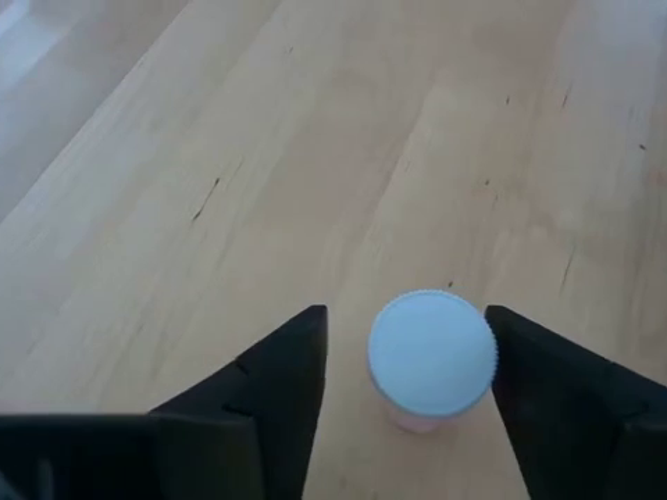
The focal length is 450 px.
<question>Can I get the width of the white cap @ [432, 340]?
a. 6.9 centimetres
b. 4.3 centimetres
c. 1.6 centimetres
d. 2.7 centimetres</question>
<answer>d</answer>
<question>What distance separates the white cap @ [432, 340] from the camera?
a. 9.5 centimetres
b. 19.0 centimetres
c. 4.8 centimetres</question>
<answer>a</answer>
